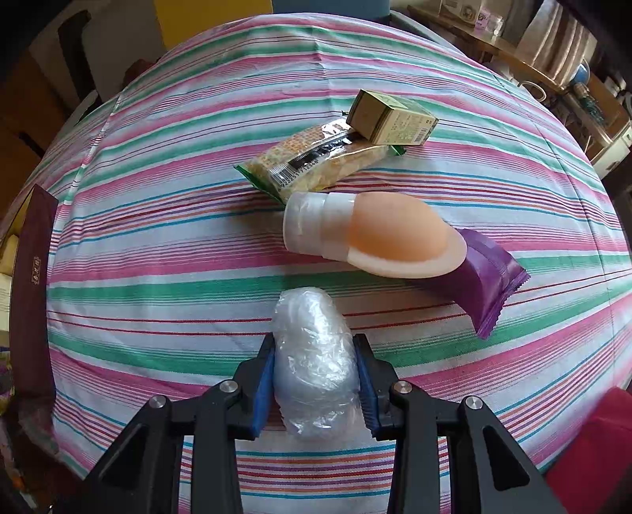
What distance separates the striped tablecloth at (157, 245) from the camera?
[A] 150mm
[B] 227mm
Answer: A
Could you check if the peach squeeze bottle at (375, 237) is closer to the camera than 200mm?
[A] No
[B] Yes
Answer: B
What depth does the camera see the cracker pack at (316, 162) at?
[A] 84mm
[B] 133mm
Answer: B
The spot at (208, 374) or the spot at (489, 156): which one is nearer the camera?
[A] the spot at (489, 156)
[B] the spot at (208, 374)
Answer: B
I need to know if the small green box at (395, 118) is closer than 230mm to the camera.
[A] No
[B] Yes
Answer: B
Depth estimate for the spot at (330, 231), please.
[A] 40mm
[B] 67mm
[C] 111mm
Answer: C
Can you measure the striped tablecloth at (157, 245) to the peach squeeze bottle at (375, 237)?
[A] 69mm
[B] 148mm
Answer: B
How much larger is the depth of the spot at (117, 247) than that of the spot at (135, 384)?
[A] 34mm
[B] 13mm
[C] 21mm
[D] 8mm
Answer: A
